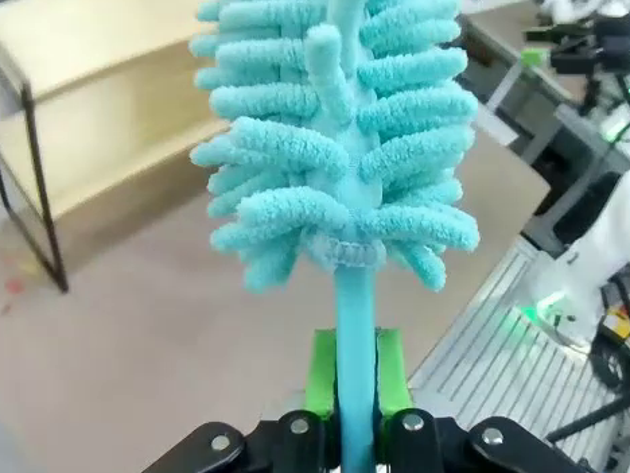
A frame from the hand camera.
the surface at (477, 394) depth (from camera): 0.89 m.
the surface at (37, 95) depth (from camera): 0.39 m.
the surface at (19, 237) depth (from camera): 0.65 m.
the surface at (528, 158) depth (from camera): 2.04 m.
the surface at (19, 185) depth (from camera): 0.53 m.
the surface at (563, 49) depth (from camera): 0.55 m.
